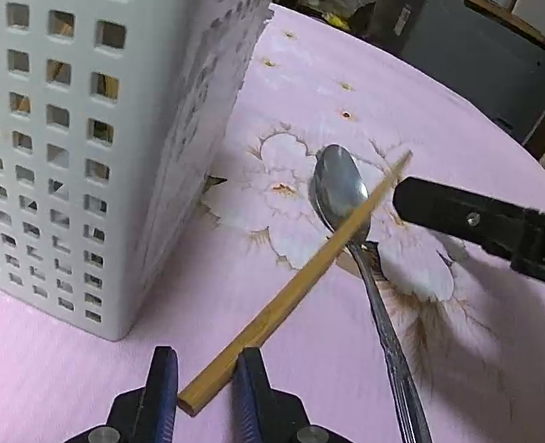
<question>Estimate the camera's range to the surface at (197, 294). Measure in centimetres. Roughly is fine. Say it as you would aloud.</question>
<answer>fifteen centimetres</answer>
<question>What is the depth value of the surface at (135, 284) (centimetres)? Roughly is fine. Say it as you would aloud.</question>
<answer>ten centimetres</answer>
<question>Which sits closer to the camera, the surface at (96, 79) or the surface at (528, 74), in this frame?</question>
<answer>the surface at (96, 79)</answer>
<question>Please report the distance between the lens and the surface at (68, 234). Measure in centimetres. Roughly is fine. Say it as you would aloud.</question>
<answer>nine centimetres</answer>
